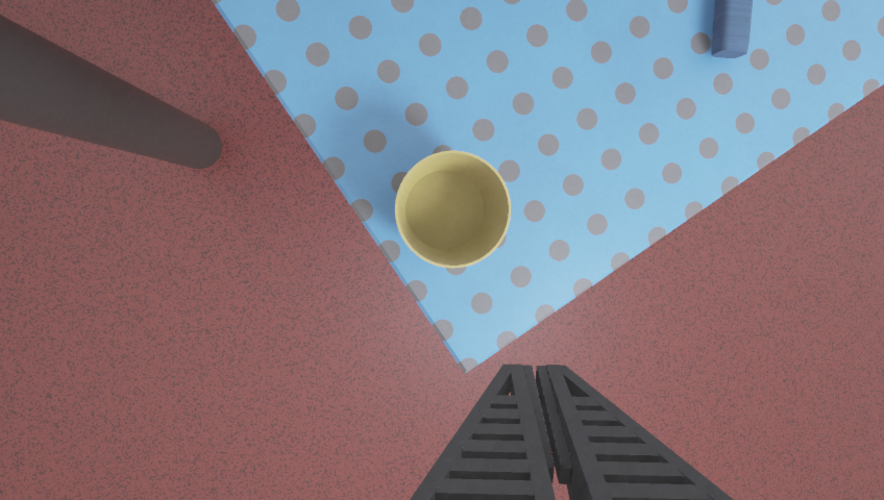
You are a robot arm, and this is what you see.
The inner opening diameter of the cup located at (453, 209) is 5 cm.
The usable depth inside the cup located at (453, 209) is 3 cm.
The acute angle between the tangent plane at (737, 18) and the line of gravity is 90 degrees.
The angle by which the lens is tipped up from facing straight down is 8 degrees.
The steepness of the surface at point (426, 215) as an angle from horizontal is 0 degrees.
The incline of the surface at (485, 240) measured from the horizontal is 79 degrees.
